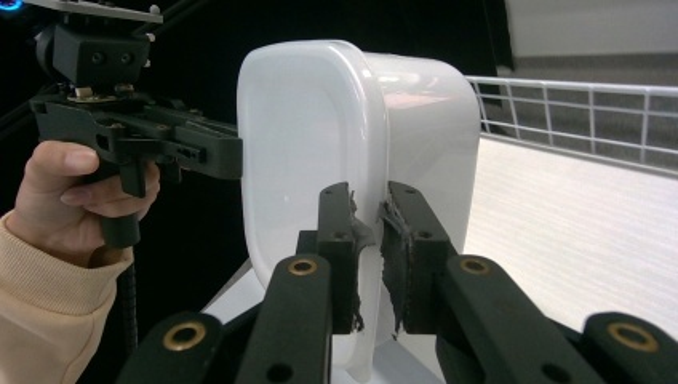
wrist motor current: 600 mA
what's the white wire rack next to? it's next to the white plastic container, on its right.
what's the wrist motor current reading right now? the wrist motor current is 600 mA.
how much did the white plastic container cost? i can't tell its price from a photo.
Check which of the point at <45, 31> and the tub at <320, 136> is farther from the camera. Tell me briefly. The more distant is the point at <45, 31>.
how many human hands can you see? just one
